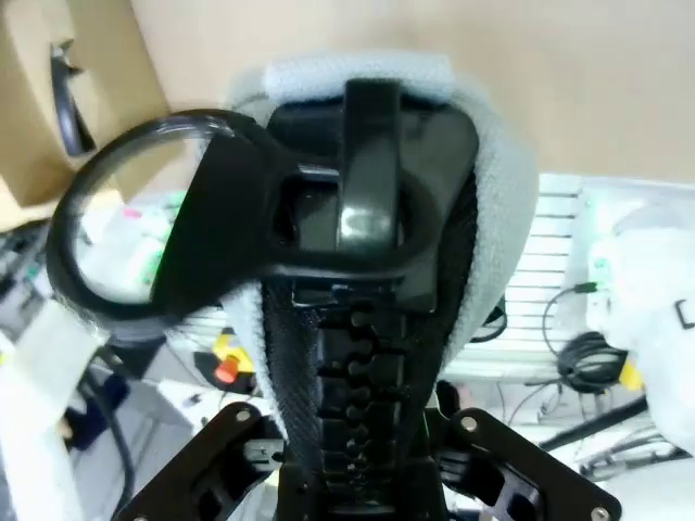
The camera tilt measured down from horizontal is 44 deg.
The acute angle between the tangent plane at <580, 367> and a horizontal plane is 7 deg.
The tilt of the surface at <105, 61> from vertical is 3 deg.
